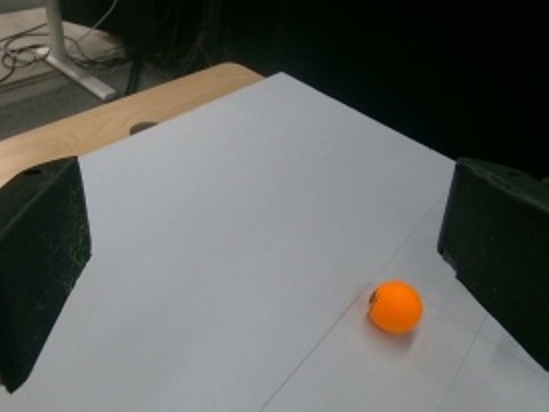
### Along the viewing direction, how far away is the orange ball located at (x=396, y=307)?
33.2 centimeters

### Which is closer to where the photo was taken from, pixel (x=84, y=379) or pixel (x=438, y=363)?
Pixel (x=84, y=379)

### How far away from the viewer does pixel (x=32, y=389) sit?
25.8 centimeters

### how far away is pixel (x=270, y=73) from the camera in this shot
165.3 centimeters

